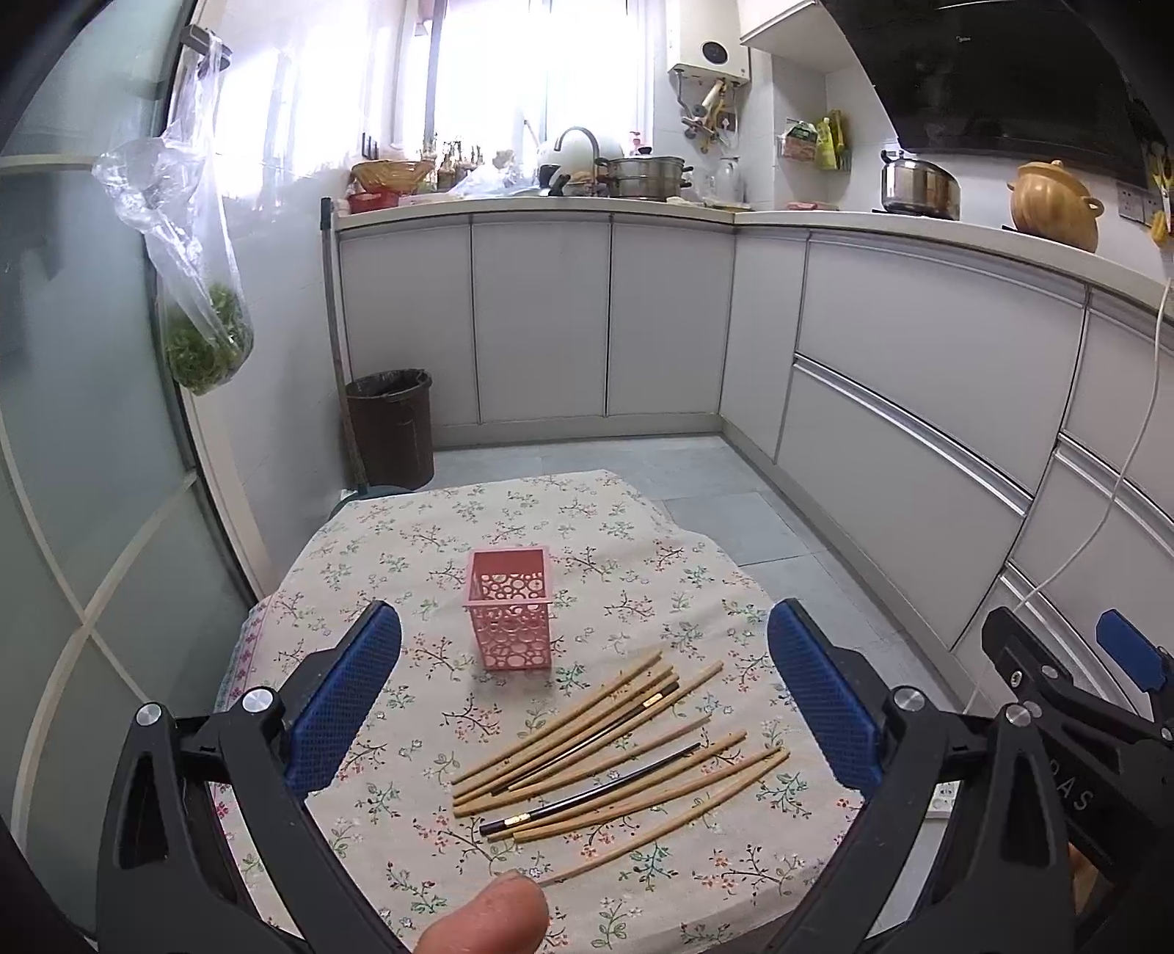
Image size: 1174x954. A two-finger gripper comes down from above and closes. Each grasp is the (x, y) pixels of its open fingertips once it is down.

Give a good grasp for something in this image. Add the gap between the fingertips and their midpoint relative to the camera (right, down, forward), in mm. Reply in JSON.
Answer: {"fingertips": [[462, 612], [558, 608]], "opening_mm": 88, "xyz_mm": [-70, 119, 396]}

